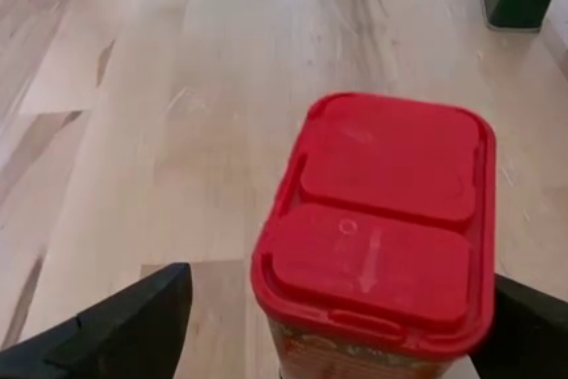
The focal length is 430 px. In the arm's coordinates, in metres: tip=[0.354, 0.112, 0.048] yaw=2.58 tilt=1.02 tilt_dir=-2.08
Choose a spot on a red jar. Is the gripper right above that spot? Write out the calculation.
Red jar: pixel (374, 245)
Going straight down, the gripper lands at: (327, 288)
Gap right in the picture: about 0.008 m
Gap up in the picture: about -0.008 m (as if seen from straight overhead; perspective puts the point's pixel above the landing spot)
Picture right, in the arm's axes = (cos(yaw), sin(yaw)) = (cos(2.58), sin(2.58)) = (-0.846, 0.533)
Picture up, in the arm's axes = (-sin(yaw), cos(yaw)) = (-0.533, -0.846)
Move = gap right * picture right + gap up * picture up = 0.008 * (-0.846, 0.533) + (-0.008) * (-0.533, -0.846) = (-0.003, 0.011) m
Goal = tip + move = (0.354, 0.112) + (-0.003, 0.011) = (0.351, 0.123) m
Distance to move = sqrt((-0.003)^2 + 0.011^2) = 0.011 m
Lined up (within 0.02 m)? 0.011 < 0.02, so yes
